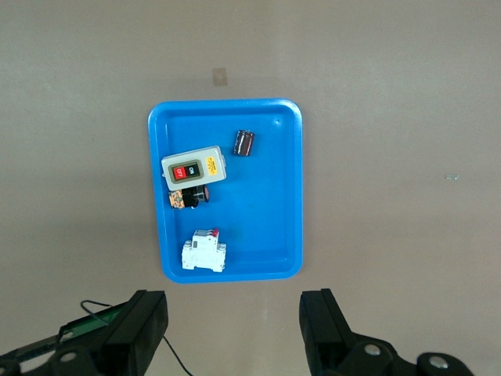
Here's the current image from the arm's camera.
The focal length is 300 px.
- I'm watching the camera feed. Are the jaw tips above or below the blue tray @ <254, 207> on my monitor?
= Below.
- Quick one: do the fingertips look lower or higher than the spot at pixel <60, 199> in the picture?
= Lower.
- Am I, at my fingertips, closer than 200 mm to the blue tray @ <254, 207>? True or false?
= False.
